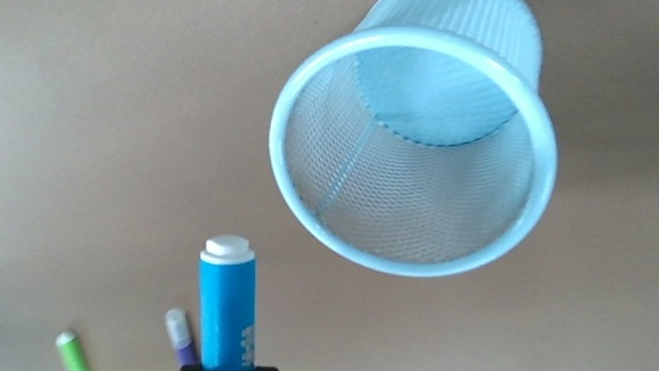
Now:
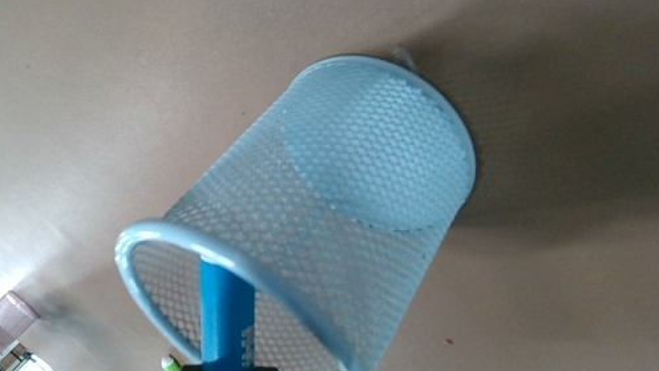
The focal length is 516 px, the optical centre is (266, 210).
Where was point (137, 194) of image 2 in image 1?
[123, 119]
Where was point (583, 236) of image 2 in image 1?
[607, 149]
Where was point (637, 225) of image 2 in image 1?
[653, 137]
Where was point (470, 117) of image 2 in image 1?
[549, 36]
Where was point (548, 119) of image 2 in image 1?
[614, 40]
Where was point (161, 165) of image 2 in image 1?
[177, 81]
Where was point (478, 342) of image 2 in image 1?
hidden
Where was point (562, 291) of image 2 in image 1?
[570, 205]
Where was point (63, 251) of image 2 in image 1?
out of view
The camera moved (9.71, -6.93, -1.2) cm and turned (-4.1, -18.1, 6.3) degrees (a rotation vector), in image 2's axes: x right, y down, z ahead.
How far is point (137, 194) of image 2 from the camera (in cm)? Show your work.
Same point in image 1: (123, 119)
Lens distortion: small
With the camera's turn undone = (123, 119) rotated by (4.1, 18.1, -6.3) degrees = (278, 92)
Shift in x = 278 - 137 = 141 px
Pixels from centre = 278 - 266 = 12 px
Depth = (focal length × move right - pixels from centre × move ahead) / shift = (516 × 9.71 - 12 × (-1.2)) / 141 = (5010.36 - (-14.4)) / 141 = 5024.76 / 141 = 35.6 cm
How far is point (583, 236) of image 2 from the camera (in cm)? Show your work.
Same point in image 1: (607, 149)
Lens distortion: small
With the camera's turn undone = (607, 149) rotated by (4.1, 18.1, -6.3) degrees = (910, 21)
Shift in x = 910 - 583 = 327 px
Pixels from centre = 910 - 266 = 644 px
Depth = (focal length × move right - pixels from centre × move ahead) / shift = (516 × 9.71 - 644 × (-1.2)) / 327 = (5010.36 - (-772.8)) / 327 = 5783.16 / 327 = 17.7 cm
